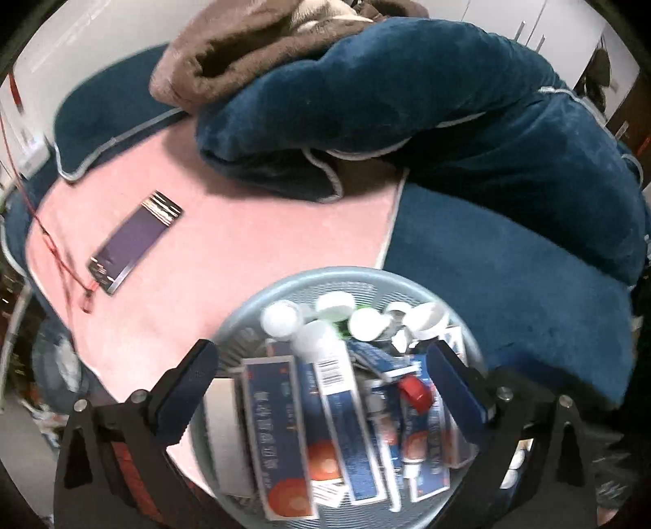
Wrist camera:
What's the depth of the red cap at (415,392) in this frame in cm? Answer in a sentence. The depth at the red cap at (415,392) is 16 centimetres.
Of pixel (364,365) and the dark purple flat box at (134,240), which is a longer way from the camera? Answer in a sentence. Of pixel (364,365) and the dark purple flat box at (134,240), the more distant from the viewpoint is the dark purple flat box at (134,240).
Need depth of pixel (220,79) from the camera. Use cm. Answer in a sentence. Pixel (220,79) is at a depth of 18 centimetres.
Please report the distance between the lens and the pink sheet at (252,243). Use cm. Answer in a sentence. In this image, the depth of the pink sheet at (252,243) is roughly 31 centimetres.
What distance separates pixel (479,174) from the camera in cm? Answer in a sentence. In this image, the depth of pixel (479,174) is roughly 34 centimetres.
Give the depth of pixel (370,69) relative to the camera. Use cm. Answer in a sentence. The range from the camera to pixel (370,69) is 17 centimetres.
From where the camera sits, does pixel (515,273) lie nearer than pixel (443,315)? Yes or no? No.
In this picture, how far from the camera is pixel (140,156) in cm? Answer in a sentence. The depth of pixel (140,156) is 34 centimetres.
